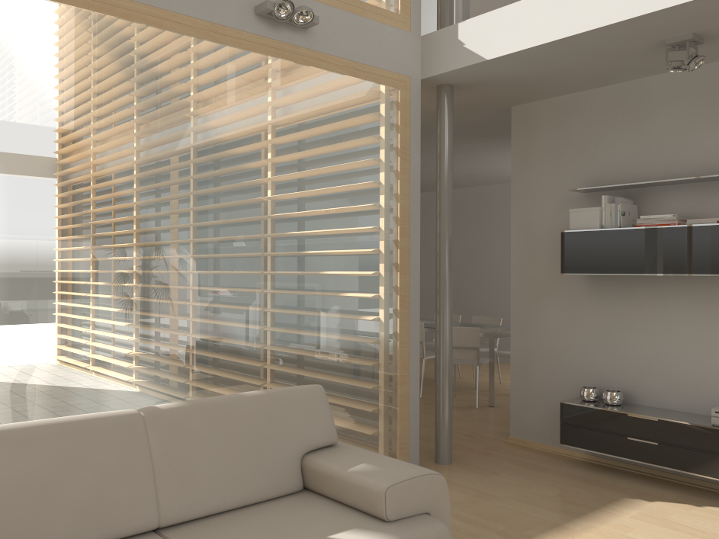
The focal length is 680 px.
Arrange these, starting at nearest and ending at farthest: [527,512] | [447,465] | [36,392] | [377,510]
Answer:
1. [377,510]
2. [36,392]
3. [527,512]
4. [447,465]

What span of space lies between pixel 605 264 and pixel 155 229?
9.45 feet

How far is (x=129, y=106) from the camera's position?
11.0 feet

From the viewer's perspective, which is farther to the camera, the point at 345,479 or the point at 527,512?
the point at 527,512

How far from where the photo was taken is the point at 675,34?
12.4ft

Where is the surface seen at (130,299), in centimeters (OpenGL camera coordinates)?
(-113, -15, -334)

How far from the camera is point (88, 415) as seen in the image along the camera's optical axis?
8.07ft

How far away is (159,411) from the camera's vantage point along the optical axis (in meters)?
2.61

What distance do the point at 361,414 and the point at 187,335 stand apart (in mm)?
1344

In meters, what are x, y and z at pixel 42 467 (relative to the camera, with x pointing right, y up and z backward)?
(-1.06, -0.66, -2.26)

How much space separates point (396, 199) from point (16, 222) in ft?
7.70

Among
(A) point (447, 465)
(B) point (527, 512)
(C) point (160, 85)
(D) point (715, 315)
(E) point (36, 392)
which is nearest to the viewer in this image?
(E) point (36, 392)

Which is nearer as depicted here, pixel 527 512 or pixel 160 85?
pixel 160 85

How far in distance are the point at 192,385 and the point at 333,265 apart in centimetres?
114

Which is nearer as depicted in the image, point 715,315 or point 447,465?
point 715,315

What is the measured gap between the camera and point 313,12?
152 inches

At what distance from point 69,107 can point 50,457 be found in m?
1.66

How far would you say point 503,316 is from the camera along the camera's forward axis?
10145 mm

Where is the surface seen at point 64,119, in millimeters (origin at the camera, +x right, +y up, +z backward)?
(-1365, 695, -3140)

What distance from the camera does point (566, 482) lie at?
4.39 m

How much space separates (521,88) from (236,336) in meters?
2.76

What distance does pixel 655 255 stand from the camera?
4.24m

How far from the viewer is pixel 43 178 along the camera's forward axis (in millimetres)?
3082
